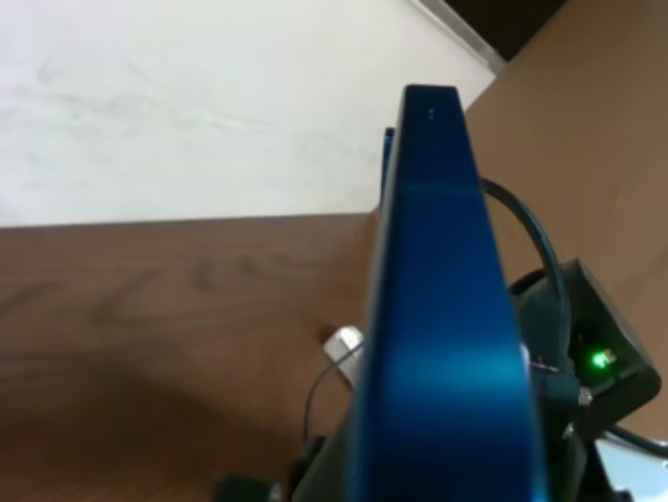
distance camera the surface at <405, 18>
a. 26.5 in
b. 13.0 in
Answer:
a
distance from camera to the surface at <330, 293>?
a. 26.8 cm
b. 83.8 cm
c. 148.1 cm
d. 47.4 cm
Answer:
b
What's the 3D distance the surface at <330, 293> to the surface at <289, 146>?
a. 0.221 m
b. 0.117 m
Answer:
a
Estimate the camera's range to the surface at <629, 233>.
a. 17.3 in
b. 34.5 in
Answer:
b
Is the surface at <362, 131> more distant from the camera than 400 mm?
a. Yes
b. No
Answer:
a
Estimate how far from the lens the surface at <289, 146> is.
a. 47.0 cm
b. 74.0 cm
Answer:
b
